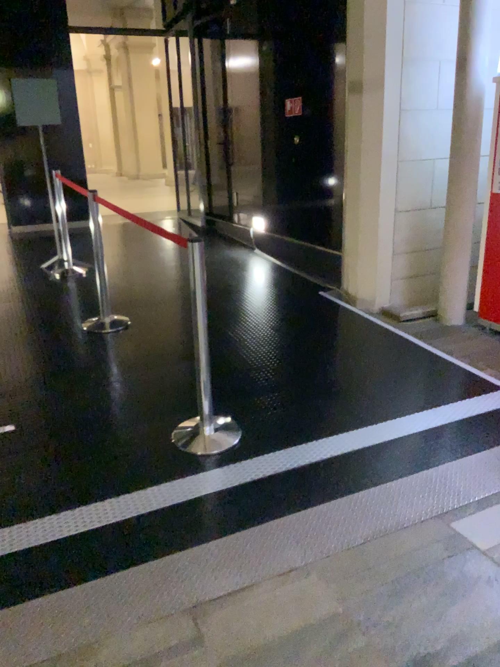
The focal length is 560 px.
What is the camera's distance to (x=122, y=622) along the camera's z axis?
1786mm

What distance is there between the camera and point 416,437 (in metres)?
2.80

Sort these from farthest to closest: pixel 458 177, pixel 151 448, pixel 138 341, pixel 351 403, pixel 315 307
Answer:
pixel 315 307 > pixel 458 177 > pixel 138 341 > pixel 351 403 > pixel 151 448

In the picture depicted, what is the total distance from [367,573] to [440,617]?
28cm

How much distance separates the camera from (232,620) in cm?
179

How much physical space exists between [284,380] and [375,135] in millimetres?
2224

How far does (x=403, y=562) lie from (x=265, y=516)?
558 millimetres

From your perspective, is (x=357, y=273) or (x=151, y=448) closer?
(x=151, y=448)

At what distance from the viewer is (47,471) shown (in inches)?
99.8

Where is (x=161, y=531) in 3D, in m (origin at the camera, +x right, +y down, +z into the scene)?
(-0.34, 0.80, 2.17)

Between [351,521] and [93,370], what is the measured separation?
196cm

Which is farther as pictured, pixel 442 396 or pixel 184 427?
pixel 442 396

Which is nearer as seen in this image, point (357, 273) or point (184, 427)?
point (184, 427)

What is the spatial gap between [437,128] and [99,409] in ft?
11.6

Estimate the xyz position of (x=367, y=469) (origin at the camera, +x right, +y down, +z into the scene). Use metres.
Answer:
(0.54, 0.66, 2.56)

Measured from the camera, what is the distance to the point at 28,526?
2186 mm

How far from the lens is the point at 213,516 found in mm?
2256

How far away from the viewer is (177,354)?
3688 millimetres

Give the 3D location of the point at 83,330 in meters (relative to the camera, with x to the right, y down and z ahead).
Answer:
(-1.18, 0.03, 3.98)

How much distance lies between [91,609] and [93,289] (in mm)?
2646

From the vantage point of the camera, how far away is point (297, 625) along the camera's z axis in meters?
1.77

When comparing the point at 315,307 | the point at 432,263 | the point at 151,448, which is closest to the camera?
the point at 151,448

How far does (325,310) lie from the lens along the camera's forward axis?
4539 mm
